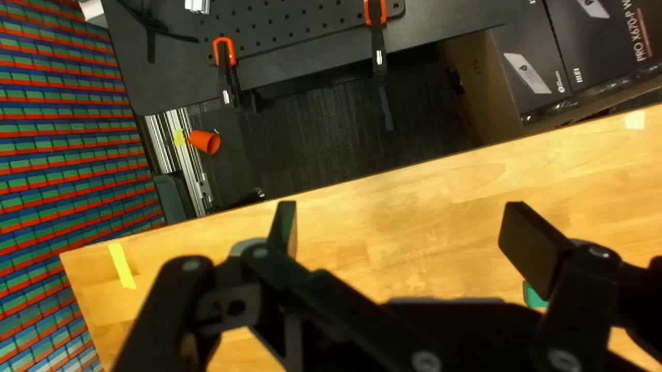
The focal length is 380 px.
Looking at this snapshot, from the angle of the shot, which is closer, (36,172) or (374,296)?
(374,296)

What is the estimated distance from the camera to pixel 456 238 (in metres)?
0.574

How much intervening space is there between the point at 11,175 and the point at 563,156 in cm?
109.2

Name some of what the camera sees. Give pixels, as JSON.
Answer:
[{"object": "green block", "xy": [533, 297]}]

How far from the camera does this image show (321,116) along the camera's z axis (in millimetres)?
1362

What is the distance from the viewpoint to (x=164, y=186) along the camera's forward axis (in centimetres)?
132.4

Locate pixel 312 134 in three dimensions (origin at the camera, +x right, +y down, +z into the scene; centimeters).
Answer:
(-7.6, -19.5, 137.9)

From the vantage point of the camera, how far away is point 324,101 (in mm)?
1352

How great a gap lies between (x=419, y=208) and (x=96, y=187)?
0.949m

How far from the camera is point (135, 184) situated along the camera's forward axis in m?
1.229

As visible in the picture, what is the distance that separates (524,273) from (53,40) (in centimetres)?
127.7

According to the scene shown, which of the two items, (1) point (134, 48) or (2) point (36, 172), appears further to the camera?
(2) point (36, 172)

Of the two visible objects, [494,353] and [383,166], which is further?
[383,166]

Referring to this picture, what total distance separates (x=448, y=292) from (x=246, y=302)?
0.535 metres

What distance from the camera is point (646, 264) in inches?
21.27

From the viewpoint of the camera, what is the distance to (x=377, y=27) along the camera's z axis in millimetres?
568

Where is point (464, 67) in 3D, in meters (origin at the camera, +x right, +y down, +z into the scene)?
(0.393, -0.361, 1.138)

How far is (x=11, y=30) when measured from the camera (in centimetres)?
91.0
